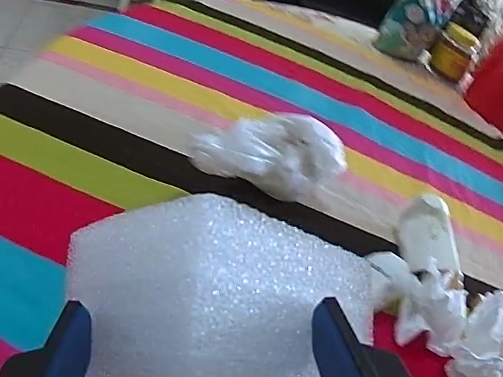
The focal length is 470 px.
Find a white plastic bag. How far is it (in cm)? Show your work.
Position in the image: (287, 156)
Edge pixels: (258, 187), (284, 114)
Size in the image = √((284 − 258)² + (187 − 114)²) = 77 px
Real size ≈ 6.3 cm
Distance from the camera = focal length × real size ÷ size in the image = 470 × 6.3 ÷ 77 = 38.5 cm
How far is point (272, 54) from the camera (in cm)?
62.7
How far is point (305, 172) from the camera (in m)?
0.375
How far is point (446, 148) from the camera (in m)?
0.594
